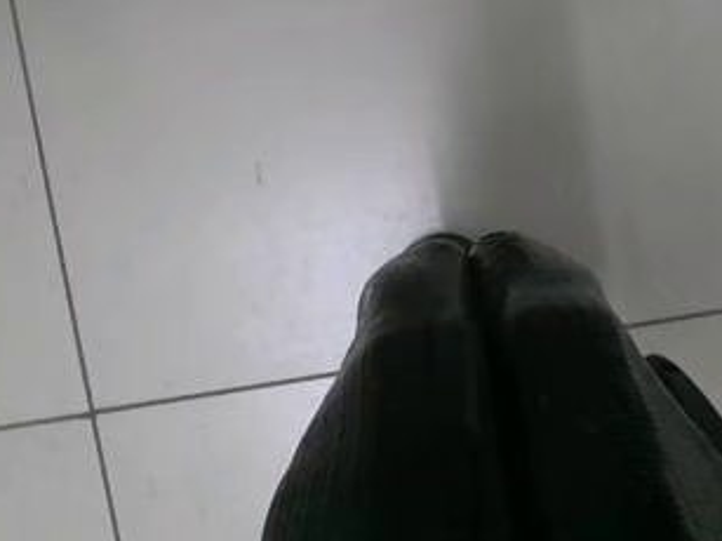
> Estimate how far from the lens point (12, 478) is. Report lengths in centimeters. Digits only.
66.3
> Length of the straight line joining point (102, 464) and point (50, 274)? Report lengths in centimeters. Digits only.
13.4
> Relative to the camera, is point (116, 205) nearer than point (584, 438)? Write 1 for yes and 0 for no.
0
> Which one is deeper in the image, point (102, 464) or point (563, 316)?
point (102, 464)
> What depth does the camera see point (50, 274) at? Report lengths in centimeters. Digits only.
64.4
> How far is it from point (697, 236) over to point (116, 205)? Report lengths in centimeters. Digits only.
38.1
> Give me the direct distance from point (563, 316) to point (12, 478). Report lengths in centimeters. Digits only.
65.6
